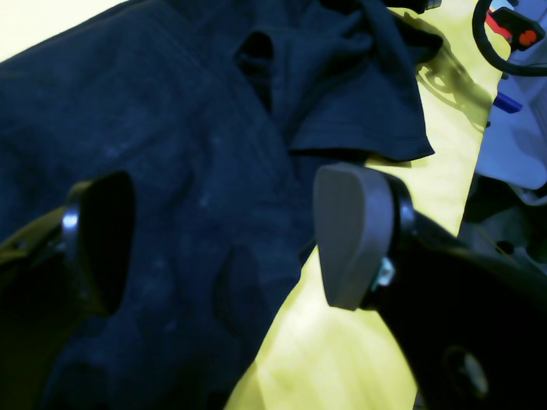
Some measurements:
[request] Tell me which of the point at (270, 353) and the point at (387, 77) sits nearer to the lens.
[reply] point at (270, 353)
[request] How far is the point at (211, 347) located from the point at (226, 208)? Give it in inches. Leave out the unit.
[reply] 3.2
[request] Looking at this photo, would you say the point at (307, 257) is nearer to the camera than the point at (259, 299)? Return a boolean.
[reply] False
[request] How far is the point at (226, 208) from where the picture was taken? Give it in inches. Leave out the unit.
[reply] 8.2
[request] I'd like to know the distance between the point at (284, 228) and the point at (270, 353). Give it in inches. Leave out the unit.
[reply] 2.9
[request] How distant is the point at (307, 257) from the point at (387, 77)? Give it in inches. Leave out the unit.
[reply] 7.8
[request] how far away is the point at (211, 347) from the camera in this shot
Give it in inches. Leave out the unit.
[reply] 6.8
